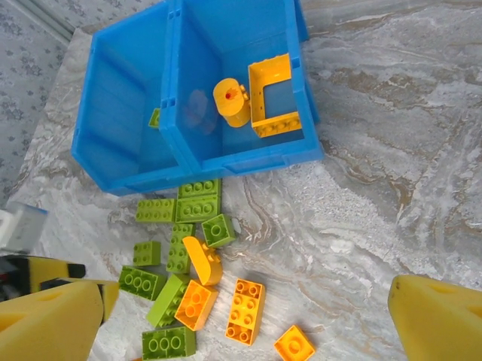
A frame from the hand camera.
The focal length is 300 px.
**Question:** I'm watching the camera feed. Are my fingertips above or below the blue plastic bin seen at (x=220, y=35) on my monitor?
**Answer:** Below.

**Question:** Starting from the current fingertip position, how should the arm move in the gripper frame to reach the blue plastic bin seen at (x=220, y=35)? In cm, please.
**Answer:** 3.2 cm left / 8.2 cm up / 41.9 cm forward.

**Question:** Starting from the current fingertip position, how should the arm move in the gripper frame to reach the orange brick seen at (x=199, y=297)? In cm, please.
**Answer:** 5.1 cm left / 20.5 cm down / 18.9 cm forward.

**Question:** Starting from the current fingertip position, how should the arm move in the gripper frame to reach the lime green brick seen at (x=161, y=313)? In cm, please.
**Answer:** 9.6 cm left / 21.9 cm down / 17.7 cm forward.

